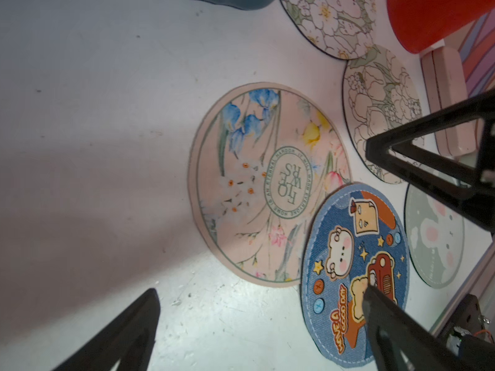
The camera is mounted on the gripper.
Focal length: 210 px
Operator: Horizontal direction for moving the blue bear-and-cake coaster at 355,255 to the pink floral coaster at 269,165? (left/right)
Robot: Left.
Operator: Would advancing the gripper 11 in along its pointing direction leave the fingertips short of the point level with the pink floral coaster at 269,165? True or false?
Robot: False.
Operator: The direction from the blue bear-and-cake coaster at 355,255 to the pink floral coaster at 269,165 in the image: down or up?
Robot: Up.
